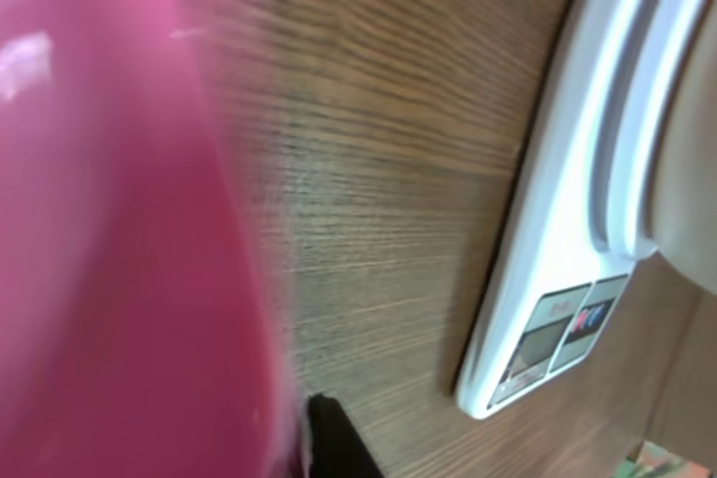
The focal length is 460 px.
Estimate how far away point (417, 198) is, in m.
0.142
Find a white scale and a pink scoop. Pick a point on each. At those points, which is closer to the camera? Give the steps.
White scale: pixel (577, 241), depth ≈ 18.3 cm
Pink scoop: pixel (71, 386), depth ≈ 8.2 cm
Comparison: 8.2 < 18.3
Answer: pink scoop
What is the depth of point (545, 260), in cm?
17.0
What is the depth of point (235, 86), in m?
0.089
